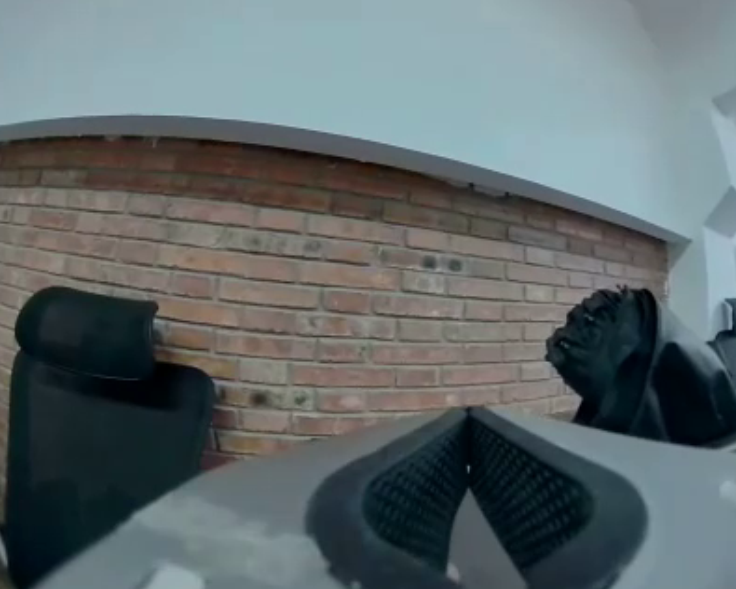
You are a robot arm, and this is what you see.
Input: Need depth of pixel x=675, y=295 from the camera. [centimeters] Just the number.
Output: 74
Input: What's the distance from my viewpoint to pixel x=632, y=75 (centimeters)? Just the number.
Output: 60
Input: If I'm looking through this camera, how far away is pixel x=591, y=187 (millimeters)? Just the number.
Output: 583
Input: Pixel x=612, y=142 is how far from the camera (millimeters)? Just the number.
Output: 588
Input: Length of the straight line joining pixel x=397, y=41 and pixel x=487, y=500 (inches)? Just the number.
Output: 33
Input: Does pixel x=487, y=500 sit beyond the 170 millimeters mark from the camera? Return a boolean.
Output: False
